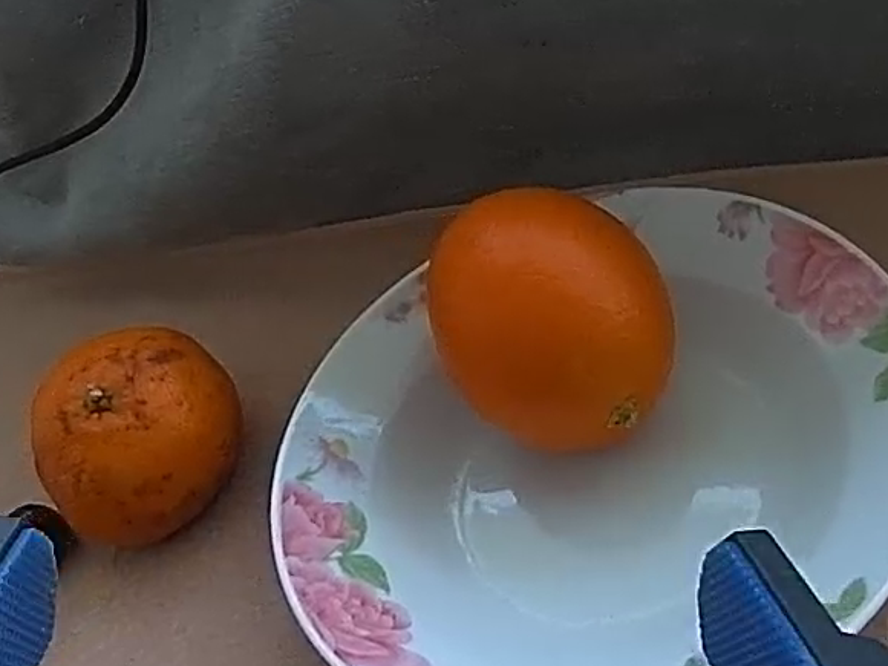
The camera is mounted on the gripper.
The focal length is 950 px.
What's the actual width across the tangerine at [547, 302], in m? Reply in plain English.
0.064 m, roughly.
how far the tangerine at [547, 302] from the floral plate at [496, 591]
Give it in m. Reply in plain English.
About 0.076 m apart.
